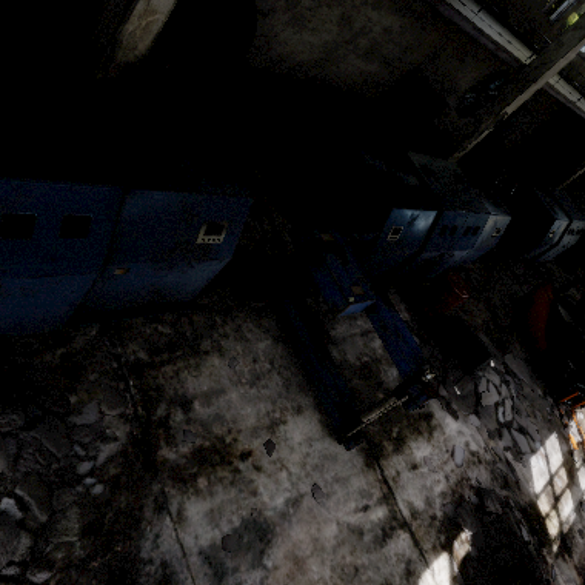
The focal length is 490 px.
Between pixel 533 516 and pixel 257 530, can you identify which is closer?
pixel 257 530

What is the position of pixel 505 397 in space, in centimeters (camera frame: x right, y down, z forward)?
(420, 203, 947)

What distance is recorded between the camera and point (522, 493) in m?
8.52

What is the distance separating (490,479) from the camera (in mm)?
8200

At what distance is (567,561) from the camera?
827 cm

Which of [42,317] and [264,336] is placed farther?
[264,336]

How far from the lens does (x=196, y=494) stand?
5329 millimetres

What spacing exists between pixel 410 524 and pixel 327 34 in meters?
9.81

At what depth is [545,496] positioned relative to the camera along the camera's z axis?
29.1 ft

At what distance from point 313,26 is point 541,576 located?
10.9 m

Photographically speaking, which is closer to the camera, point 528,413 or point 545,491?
point 545,491

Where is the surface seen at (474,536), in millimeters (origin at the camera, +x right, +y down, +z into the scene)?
(2670, 3477, 7280)

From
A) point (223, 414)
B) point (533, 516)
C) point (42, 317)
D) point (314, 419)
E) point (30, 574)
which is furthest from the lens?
point (533, 516)

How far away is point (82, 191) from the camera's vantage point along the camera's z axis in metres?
4.13

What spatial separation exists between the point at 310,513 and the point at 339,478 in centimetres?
65

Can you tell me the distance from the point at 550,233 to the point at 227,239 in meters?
11.9

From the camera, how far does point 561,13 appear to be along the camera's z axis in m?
13.5

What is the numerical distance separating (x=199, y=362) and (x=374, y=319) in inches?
84.5

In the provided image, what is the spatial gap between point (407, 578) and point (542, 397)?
20.7 ft

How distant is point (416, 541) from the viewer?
6641 millimetres

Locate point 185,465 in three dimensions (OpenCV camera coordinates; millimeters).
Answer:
(-1039, 1719, 5417)

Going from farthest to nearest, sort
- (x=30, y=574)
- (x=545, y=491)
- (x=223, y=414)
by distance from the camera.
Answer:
(x=545, y=491)
(x=223, y=414)
(x=30, y=574)

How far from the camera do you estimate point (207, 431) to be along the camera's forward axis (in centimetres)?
574
